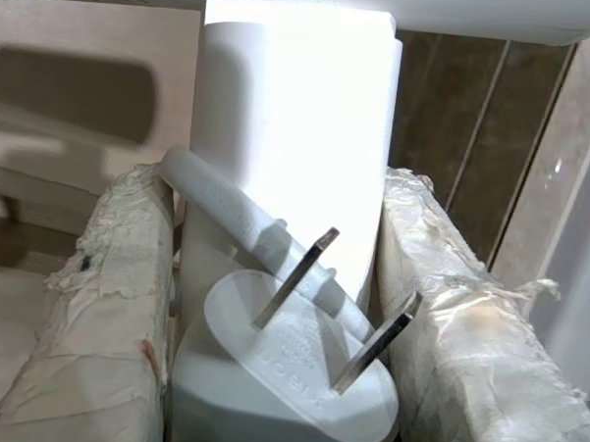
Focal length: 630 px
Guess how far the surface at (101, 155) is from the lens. Seen from the camera, the surface at (101, 155) lies at a depth of 23.2 in.
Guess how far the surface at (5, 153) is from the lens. Seen from the camera, the surface at (5, 153) lies at a depth of 21.7 in.
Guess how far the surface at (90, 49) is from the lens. Seen from the camera, the surface at (90, 49) lies at a depth of 22.2 in.
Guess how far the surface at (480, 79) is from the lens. Seen from the camera, the surface at (480, 79) lies at a depth of 18.7 in.
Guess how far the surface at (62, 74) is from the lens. Seen from the camera, the surface at (62, 74) lies at a depth of 21.9 in.
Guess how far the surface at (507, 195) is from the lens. Seen from the camera, the surface at (507, 195) lies at a depth of 16.8 in.
